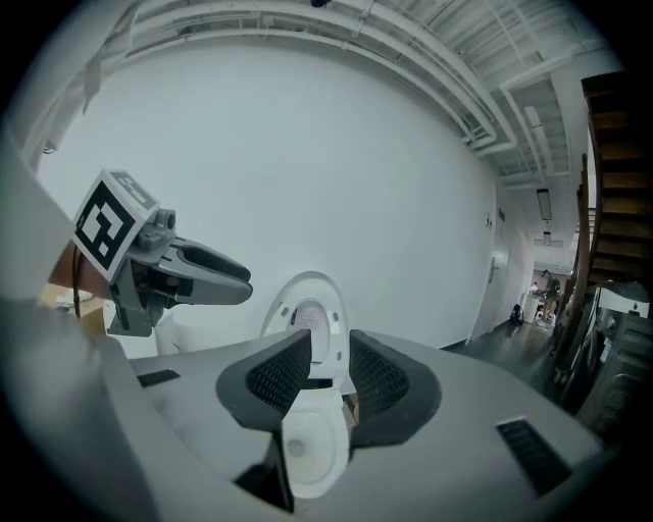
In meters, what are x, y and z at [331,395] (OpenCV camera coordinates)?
(0.014, 0.640, 0.569)

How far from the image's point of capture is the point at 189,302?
0.354 ft

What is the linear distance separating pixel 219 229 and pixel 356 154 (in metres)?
0.820

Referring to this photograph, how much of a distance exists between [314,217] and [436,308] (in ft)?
3.863

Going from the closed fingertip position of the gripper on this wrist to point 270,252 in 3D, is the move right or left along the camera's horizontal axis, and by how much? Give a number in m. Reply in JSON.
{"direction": "left", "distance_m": 0.262}

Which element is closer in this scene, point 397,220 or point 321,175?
point 321,175

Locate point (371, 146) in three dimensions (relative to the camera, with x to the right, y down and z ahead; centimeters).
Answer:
(26.4, -66.4, 79.7)

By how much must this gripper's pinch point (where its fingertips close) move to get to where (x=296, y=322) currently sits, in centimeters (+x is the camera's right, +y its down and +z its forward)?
(-14.1, 25.7, 57.3)

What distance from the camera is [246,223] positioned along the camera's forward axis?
66.2 cm

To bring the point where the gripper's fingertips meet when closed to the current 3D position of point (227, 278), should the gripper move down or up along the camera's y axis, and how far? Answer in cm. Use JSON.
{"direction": "up", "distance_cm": 3.2}

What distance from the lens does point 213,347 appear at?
65.5 cm

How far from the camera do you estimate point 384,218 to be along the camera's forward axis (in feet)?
2.807

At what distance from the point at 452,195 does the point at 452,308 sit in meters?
1.002

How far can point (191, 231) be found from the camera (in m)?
0.587

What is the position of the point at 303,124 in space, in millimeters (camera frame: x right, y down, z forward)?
(-132, -711, 680)

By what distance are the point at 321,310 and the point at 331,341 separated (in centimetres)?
16.4

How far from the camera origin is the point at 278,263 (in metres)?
0.715

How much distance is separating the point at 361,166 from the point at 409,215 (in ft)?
1.412

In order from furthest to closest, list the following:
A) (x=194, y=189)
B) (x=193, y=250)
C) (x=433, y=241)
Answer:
(x=433, y=241)
(x=194, y=189)
(x=193, y=250)

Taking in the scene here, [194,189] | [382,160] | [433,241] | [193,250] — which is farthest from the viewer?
[433,241]

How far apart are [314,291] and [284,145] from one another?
0.749m

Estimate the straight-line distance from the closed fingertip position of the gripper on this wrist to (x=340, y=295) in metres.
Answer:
0.658

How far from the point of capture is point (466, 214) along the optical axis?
1.101 metres

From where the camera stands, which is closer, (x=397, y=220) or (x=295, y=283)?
(x=295, y=283)

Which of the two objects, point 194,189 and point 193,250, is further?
point 194,189

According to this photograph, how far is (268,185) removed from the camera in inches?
26.50

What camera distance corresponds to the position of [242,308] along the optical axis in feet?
2.247
